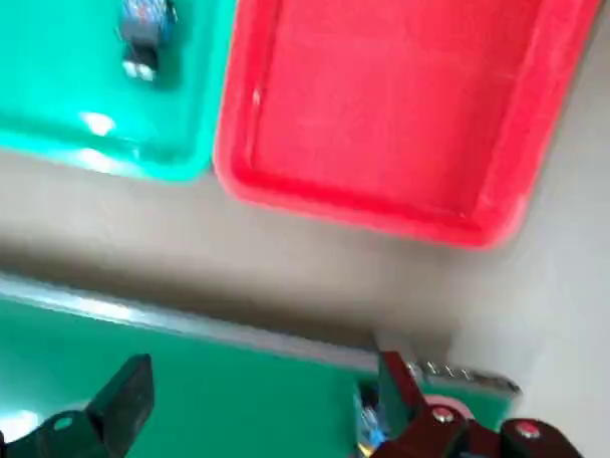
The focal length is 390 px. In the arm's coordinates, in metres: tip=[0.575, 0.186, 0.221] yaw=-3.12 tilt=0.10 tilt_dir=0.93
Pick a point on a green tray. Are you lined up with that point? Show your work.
Green tray: at (53, 95)
Spot straight below the gripper: (296, 231)
Gap right in the picture: about -0.221 m
Gap up in the picture: about 0.127 m
Picture right, in the arm's axes = (cos(yaw), sin(yaw)) = (cos(-3.12), sin(-3.12)) = (-1.000, -0.022)
Picture up, in the arm's axes = (-sin(yaw), cos(yaw)) = (0.022, -1.000)
Move = gap right * picture right + gap up * picture up = -0.221 * (-1.000, -0.022) + 0.127 * (0.022, -1.000) = (0.224, -0.122) m
New position = tip + move = (0.575, 0.186) + (0.224, -0.122) = (0.799, 0.064) m
Length of the move = sqrt(0.224^2 + (-0.122)^2) = 0.255 m
Lined up (within 0.02 m)? 0.255 >= 0.02, so no
